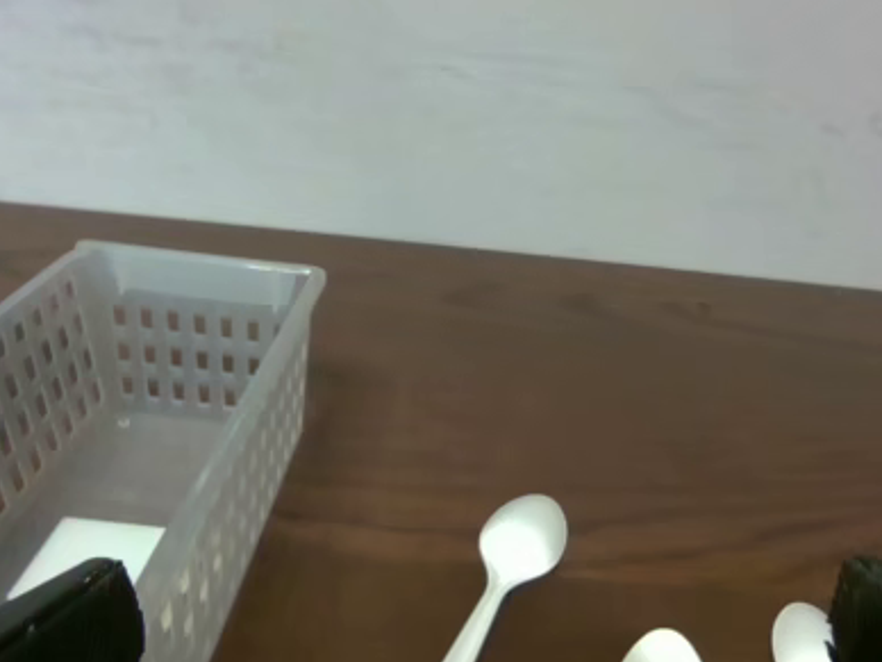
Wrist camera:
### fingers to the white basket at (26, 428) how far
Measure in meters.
roughly 0.319 m

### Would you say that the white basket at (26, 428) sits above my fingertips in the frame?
yes

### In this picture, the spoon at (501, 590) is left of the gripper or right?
right

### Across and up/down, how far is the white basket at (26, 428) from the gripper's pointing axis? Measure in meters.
left: 0.207 m, down: 0.104 m

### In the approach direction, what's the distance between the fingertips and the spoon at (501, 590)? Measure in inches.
roughly 6.6 in

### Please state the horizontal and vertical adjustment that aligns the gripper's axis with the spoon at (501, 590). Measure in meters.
right: 0.012 m, down: 0.151 m

